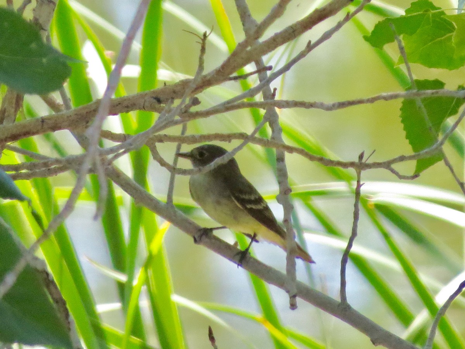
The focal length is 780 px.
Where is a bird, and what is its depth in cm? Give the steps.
Position in the image: (234, 199)
Endpoints: (186, 152), (308, 262)
Size in pixels = √((308 − 186)² + (262 − 152)²) = 164 px
Actual size ≈ 12.5 cm
Distance from the camera = focal length × actual size / size in pixels = 780 × 12.5 / 164 = 59.5 cm
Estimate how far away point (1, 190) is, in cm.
32.9
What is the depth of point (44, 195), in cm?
46.3
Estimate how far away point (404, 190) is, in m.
0.51
